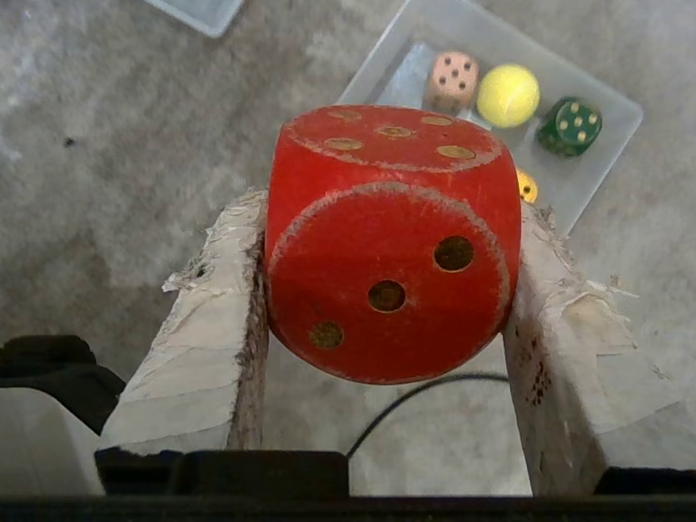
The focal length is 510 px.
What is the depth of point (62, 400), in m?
0.340
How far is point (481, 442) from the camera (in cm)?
56.1
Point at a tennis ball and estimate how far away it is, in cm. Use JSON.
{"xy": [510, 90], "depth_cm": 51.6}
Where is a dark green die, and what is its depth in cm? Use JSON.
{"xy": [574, 121], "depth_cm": 51.8}
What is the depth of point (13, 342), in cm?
50.1
